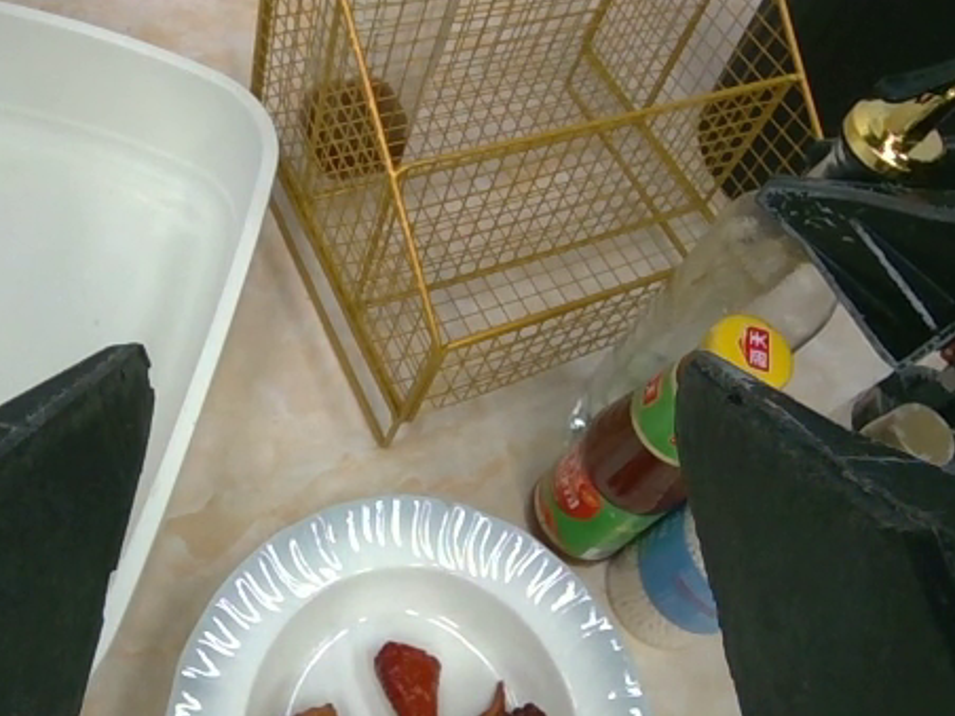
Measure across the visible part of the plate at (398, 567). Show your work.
True size: about 18.9 cm
Edges: (195, 628), (613, 628)
Size in pixels = 613 - 195 = 418 px
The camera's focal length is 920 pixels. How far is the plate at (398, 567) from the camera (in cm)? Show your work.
Depth = focal length * true size / size in pixels = 920 * 18.9 / 418 = 41.6 cm
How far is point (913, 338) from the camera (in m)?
0.313
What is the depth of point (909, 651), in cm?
7.9
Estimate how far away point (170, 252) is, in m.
0.527
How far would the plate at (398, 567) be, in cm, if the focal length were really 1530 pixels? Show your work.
Depth = focal length * true size / size in pixels = 1530 * 18.9 / 418 = 69.2 cm
